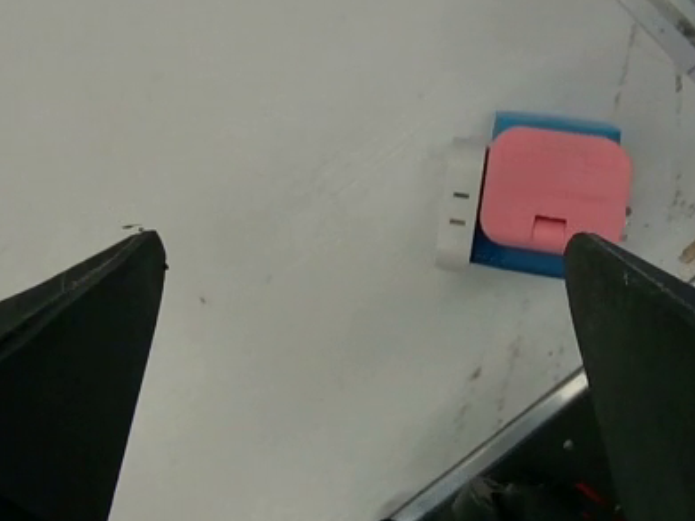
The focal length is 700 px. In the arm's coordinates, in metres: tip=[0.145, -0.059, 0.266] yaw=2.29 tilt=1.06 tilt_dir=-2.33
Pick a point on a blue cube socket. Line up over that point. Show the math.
Blue cube socket: at (495, 255)
Going straight down, the gripper lands at: (442, 275)
Gap right in the picture ≈ 0.030 m
Gap up in the picture ≈ 0.008 m
Picture right, in the arm's axes = (cos(yaw), sin(yaw)) = (cos(2.29), sin(2.29)) = (-0.659, 0.752)
Picture up, in the arm's axes = (-sin(yaw), cos(yaw)) = (-0.752, -0.659)
Move = gap right * picture right + gap up * picture up = 0.030 * (-0.659, 0.752) + 0.008 * (-0.752, -0.659) = (-0.026, 0.017) m
Goal = tip + move = (0.145, -0.059) + (-0.026, 0.017) = (0.119, -0.042) m
Length of the move = sqrt((-0.026)^2 + 0.017^2) = 0.031 m
Lined up before the move (within 0.02 m)? 0.031 >= 0.02, so no
